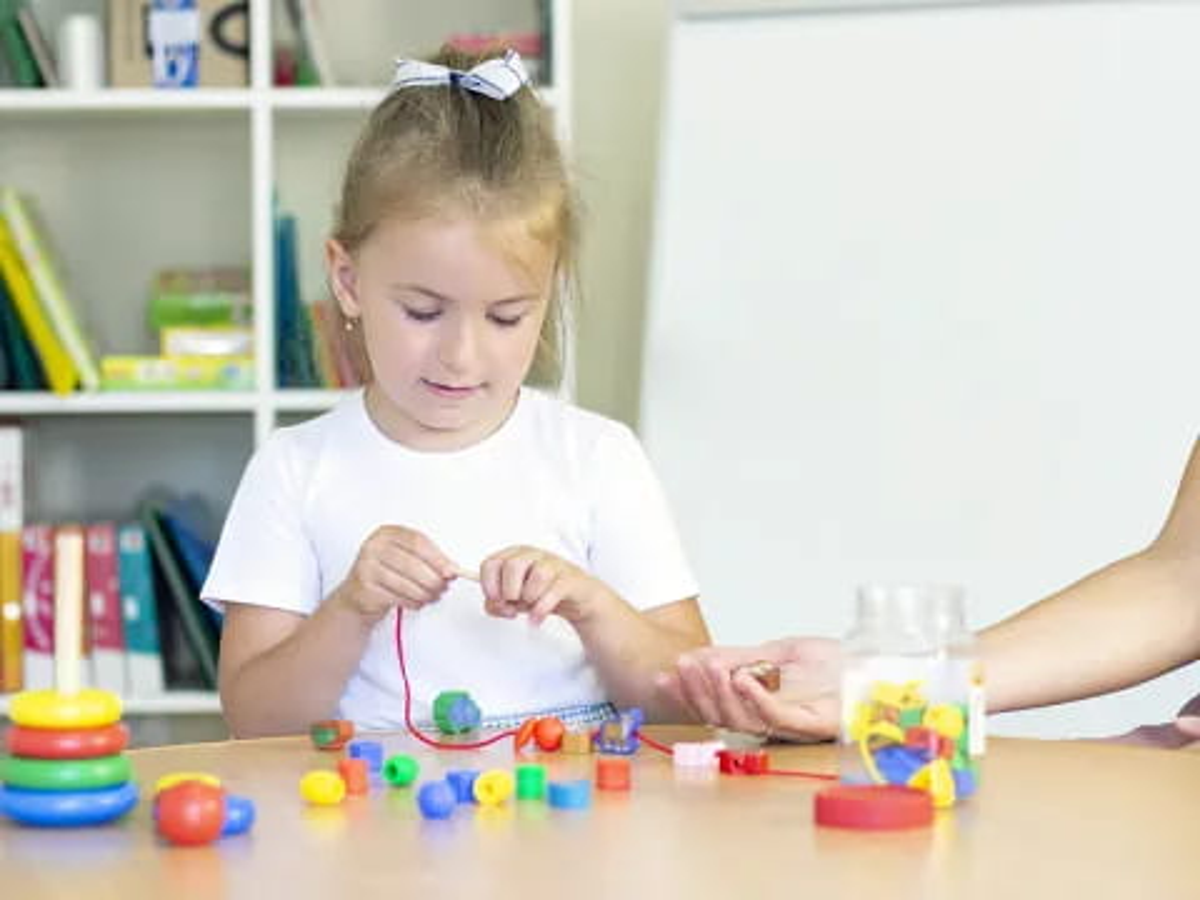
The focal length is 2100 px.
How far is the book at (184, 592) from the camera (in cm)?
306.4
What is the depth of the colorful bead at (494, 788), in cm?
113.0
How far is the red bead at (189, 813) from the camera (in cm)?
101.8
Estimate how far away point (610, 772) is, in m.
1.189
